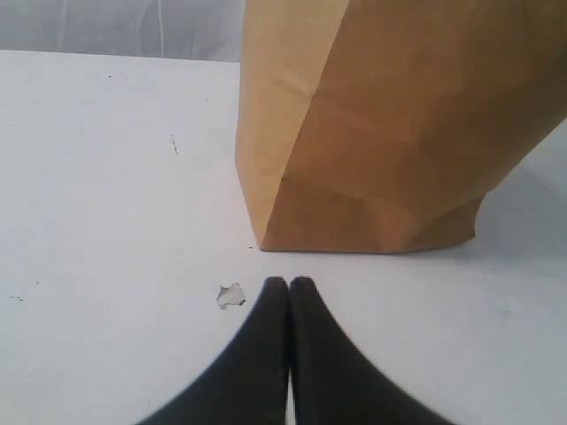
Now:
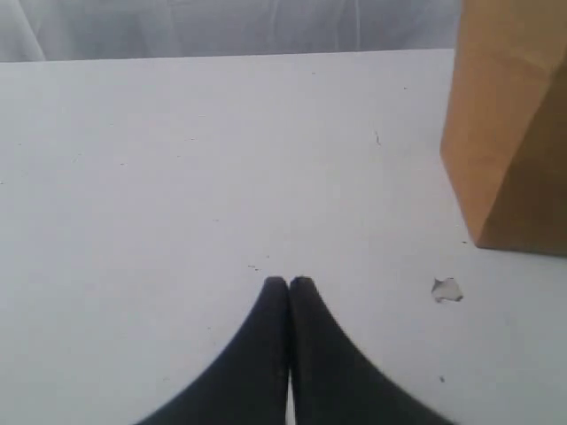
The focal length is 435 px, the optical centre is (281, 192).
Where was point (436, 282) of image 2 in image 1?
[222, 289]
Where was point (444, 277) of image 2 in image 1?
[230, 284]
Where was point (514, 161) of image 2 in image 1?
[285, 172]
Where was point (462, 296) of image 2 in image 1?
[244, 299]
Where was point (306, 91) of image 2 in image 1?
[101, 94]
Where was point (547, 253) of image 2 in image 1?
[317, 253]
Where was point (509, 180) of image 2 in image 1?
[283, 189]
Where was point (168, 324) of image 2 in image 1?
out of view
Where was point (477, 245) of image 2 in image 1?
[261, 249]
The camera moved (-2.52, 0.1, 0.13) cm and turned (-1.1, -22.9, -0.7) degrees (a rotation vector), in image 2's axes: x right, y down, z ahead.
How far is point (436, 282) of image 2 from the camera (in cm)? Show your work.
Match in image 1: (222, 289)
Lens distortion: small
Without the rotation = (222, 289) rotated by (1.1, 22.9, 0.7) degrees = (398, 283)
Shift in x = 398 - 436 = -38 px
Pixels from centre = 398 - 281 = 117 px
Depth = (focal length * move right - pixels from centre * move ahead) / shift = (435 * (-2.52) - 117 * 0.13) / (-38) = (-1096.2 - 15.21) / (-38) = -1111.41 / (-38) = 29.2 cm
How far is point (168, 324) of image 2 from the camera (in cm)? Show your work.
Match in image 1: out of view, so can't triangulate
Depth by eye ~ 28.2 cm
